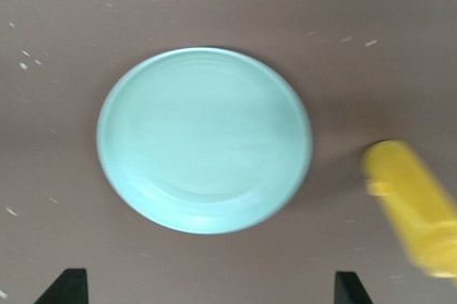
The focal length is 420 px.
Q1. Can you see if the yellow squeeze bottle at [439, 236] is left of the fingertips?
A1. No

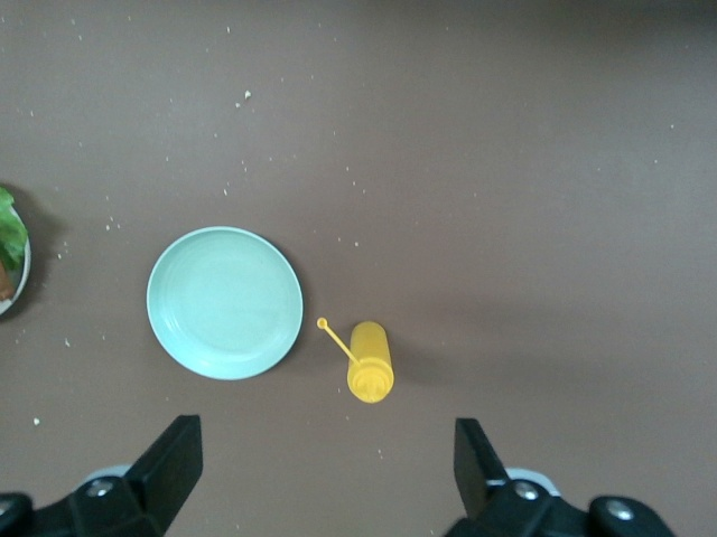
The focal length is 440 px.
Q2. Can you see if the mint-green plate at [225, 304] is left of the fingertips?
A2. Yes

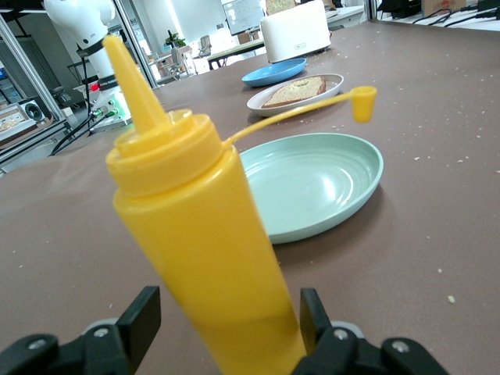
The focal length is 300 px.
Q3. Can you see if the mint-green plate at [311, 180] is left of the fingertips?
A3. No

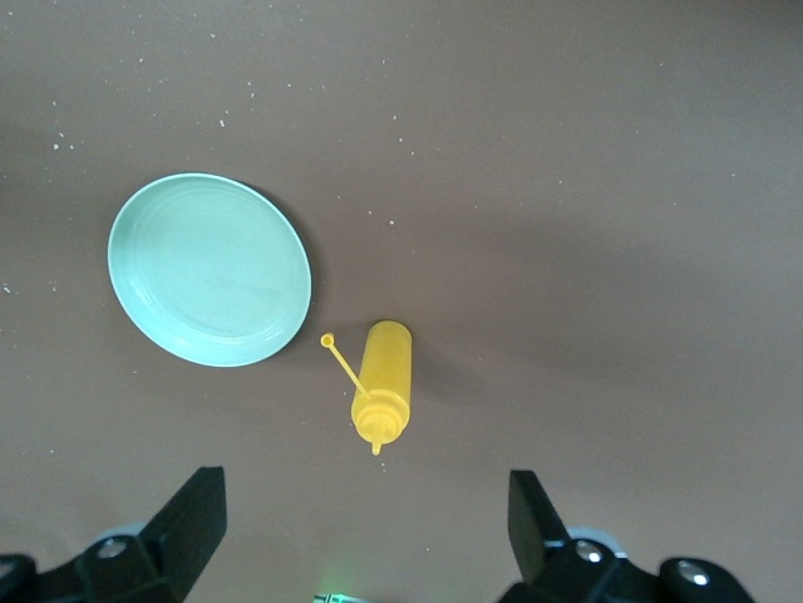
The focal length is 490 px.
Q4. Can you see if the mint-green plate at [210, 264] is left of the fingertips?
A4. Yes

